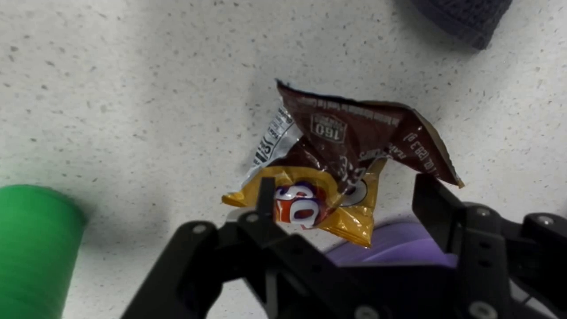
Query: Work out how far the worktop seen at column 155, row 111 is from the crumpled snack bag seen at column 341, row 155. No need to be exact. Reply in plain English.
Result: roughly 4 inches
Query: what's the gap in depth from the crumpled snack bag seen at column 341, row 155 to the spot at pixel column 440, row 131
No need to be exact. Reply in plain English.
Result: It's 3 inches deeper.
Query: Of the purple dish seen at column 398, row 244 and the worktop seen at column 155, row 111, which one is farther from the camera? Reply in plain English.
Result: The purple dish sits farther back.
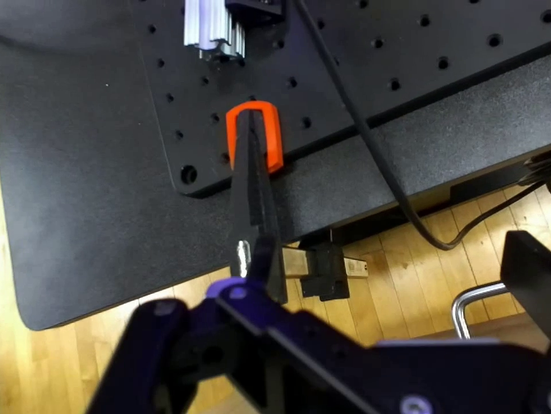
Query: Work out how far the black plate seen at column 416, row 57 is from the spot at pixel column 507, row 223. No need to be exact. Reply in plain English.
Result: roughly 32 inches
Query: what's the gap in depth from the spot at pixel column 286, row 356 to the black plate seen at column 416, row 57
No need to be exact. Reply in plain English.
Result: It's 5 inches deeper.
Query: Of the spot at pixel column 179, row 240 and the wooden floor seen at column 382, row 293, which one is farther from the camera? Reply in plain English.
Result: The wooden floor seen at column 382, row 293 sits farther back.
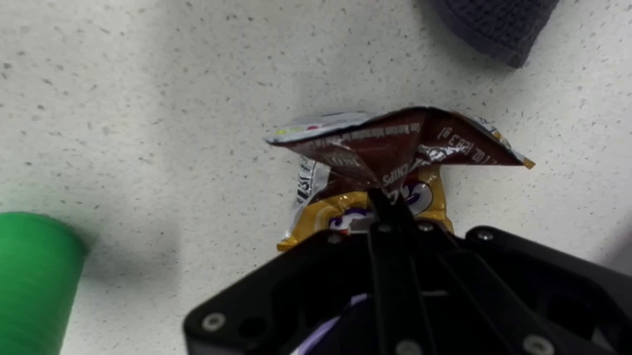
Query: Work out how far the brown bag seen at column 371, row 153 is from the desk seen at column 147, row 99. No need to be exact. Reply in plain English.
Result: roughly 4 inches
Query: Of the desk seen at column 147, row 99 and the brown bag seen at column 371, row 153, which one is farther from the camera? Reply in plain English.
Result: The desk sits farther back.
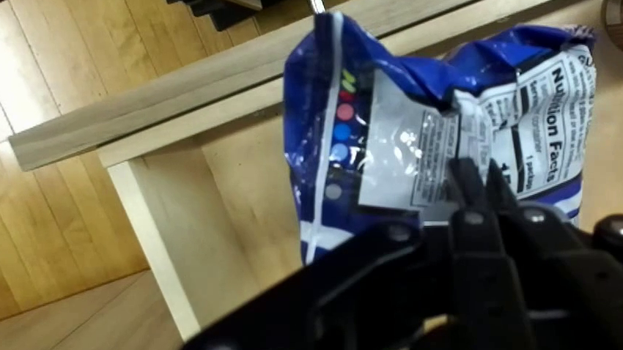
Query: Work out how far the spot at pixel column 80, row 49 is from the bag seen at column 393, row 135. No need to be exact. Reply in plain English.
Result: roughly 47 inches
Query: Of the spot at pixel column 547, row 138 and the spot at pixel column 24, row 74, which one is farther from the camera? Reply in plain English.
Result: The spot at pixel column 24, row 74 sits farther back.
